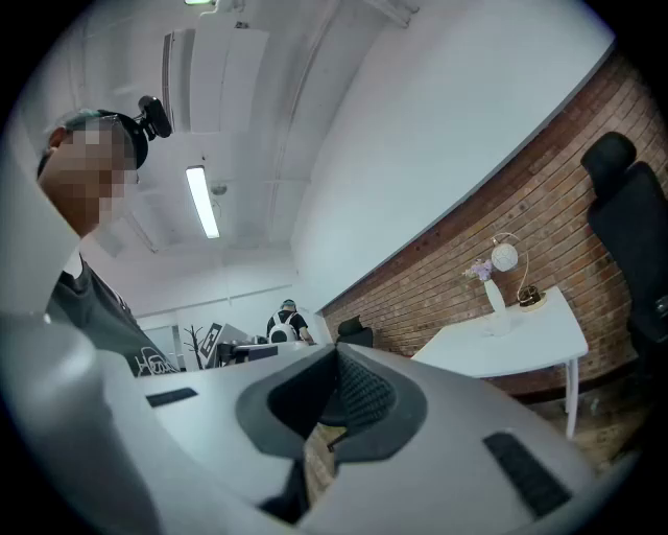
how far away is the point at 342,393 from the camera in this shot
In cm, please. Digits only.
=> 9.1
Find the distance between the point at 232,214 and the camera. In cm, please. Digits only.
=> 235.1
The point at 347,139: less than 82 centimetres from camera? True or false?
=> False
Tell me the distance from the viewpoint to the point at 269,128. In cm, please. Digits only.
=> 140.4
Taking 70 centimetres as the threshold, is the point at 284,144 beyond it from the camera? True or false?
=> True
